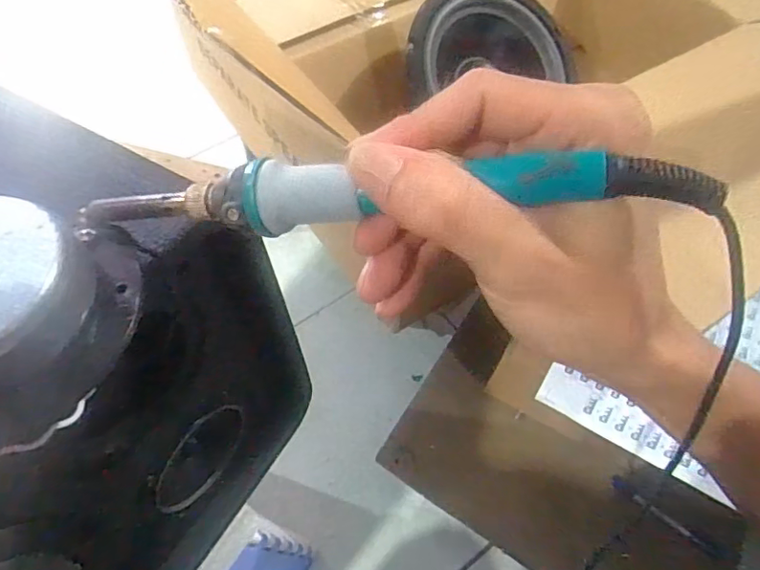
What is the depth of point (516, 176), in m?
0.16
